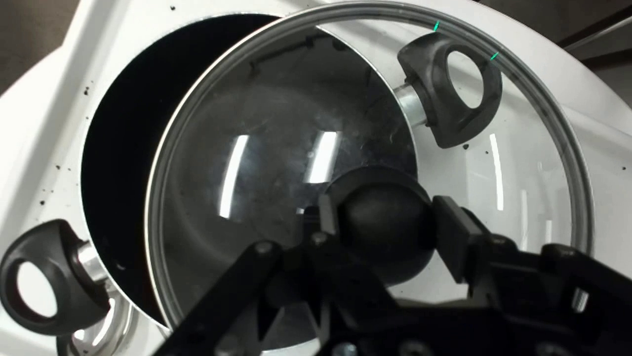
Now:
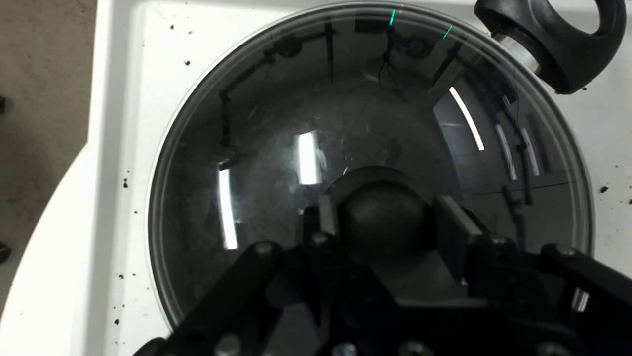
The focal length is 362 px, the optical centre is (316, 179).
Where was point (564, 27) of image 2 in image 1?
[450, 95]
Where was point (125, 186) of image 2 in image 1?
[85, 93]
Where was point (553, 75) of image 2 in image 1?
[435, 129]
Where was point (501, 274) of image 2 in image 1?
on the gripper
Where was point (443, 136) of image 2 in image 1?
hidden
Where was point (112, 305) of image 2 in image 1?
[42, 188]
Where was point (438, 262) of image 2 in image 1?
moved
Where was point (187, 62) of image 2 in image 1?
[173, 8]
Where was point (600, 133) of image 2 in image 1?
[487, 191]
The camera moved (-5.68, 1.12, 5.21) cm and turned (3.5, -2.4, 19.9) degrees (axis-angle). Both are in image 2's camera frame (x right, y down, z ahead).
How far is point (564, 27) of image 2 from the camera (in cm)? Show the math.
Match in image 1: (450, 95)
Lens distortion: small
With the camera's turn undone = (450, 95) rotated by (-3.5, 2.4, -19.9) degrees = (432, 74)
Disparity in x = 432 - 564 = -132 px
Pixels from centre = 432 - 316 = 116 px
Depth = (focal length · move right - pixels from centre · move ahead) / disparity = (362 · (-5.68) - 116 · 5.21) / (-132) = (-2056.16 - 604.36) / (-132) = -2660.52 / (-132) = 20.2 cm
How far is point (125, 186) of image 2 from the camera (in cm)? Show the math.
Match in image 1: (85, 93)
Lens distortion: small
With the camera's turn undone = (85, 93) rotated by (-3.5, 2.4, -19.9) degrees = (96, 196)
Disparity in x = 96 - 125 = -29 px
Pixels from centre = 96 - 316 = -220 px
Depth = (focal length · move right - pixels from centre · move ahead) / disparity = (362 · (-5.68) - (-220) · 5.21) / (-29) = (-2056.16 - (-1146.2)) / (-29) = -909.96 / (-29) = 31.4 cm
